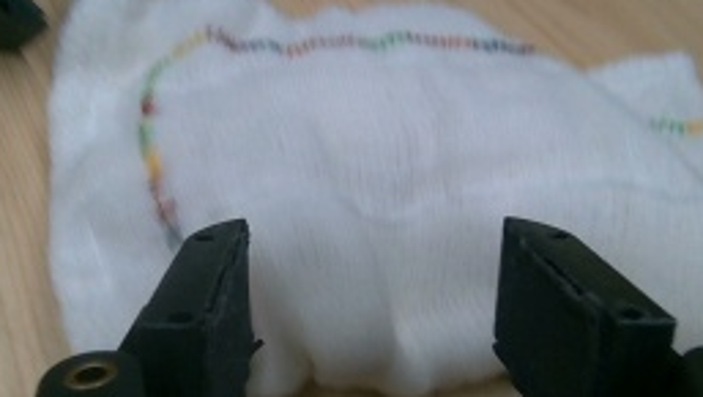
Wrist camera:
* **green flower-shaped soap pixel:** no green flower-shaped soap in this image
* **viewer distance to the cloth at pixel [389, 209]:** 13.5 centimeters
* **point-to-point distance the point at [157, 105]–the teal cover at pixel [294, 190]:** not in view
